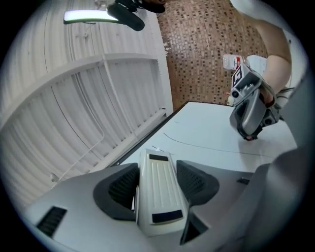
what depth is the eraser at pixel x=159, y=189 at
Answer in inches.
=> It's roughly 3.1 inches from the lens.
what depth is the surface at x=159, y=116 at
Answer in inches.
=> It's roughly 93.8 inches from the lens.
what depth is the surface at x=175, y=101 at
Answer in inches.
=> It's roughly 83.6 inches from the lens.
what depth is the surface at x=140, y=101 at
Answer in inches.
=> It's roughly 73.8 inches from the lens.
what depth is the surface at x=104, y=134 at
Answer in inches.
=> It's roughly 50.5 inches from the lens.
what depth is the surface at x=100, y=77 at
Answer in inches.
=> It's roughly 38.0 inches from the lens.
